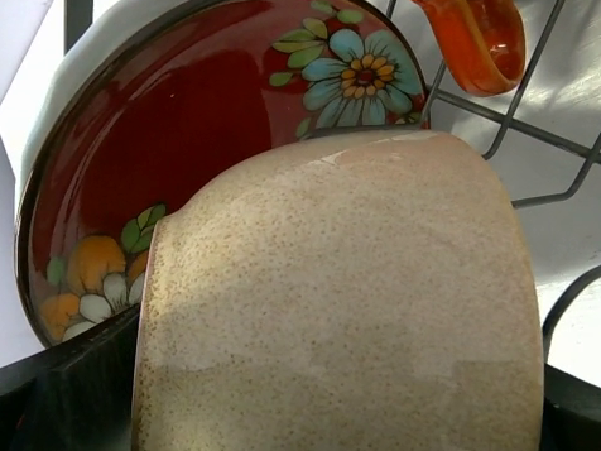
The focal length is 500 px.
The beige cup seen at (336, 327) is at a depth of 77 millimetres.
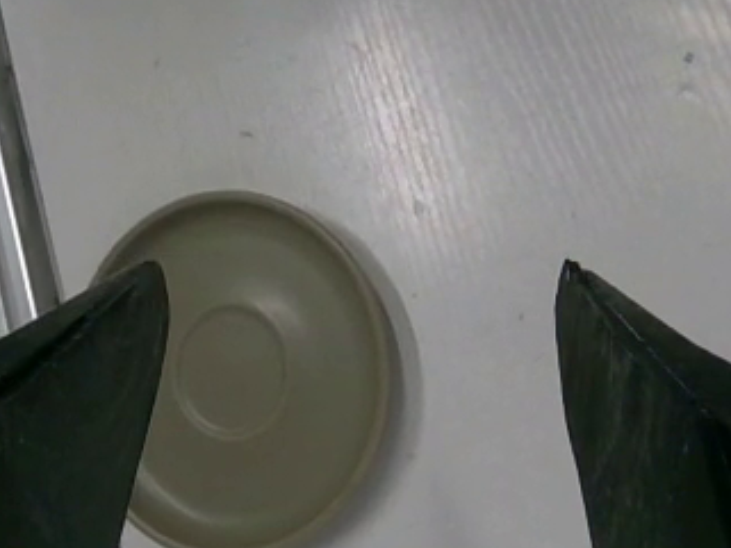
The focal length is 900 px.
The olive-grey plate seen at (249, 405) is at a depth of 367 millimetres.
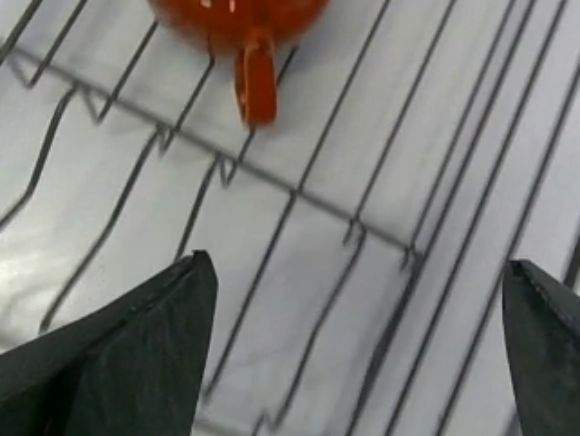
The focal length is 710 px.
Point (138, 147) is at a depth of 337 millimetres.
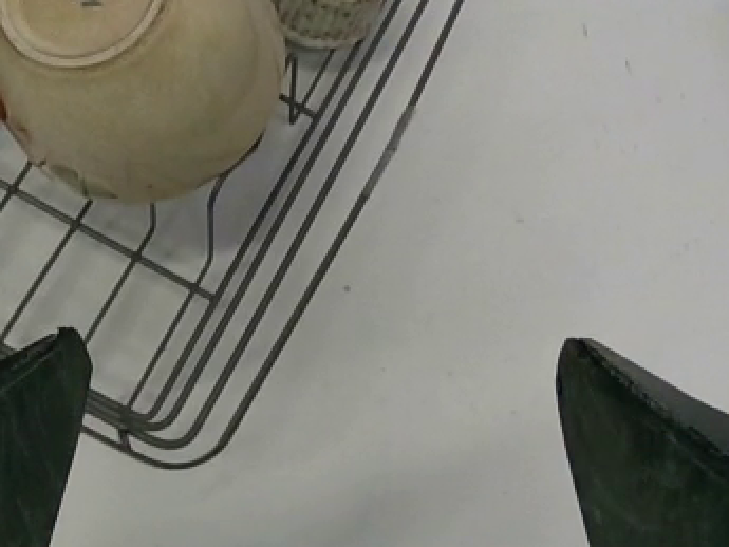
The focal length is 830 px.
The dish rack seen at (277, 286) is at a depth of 413 millimetres.
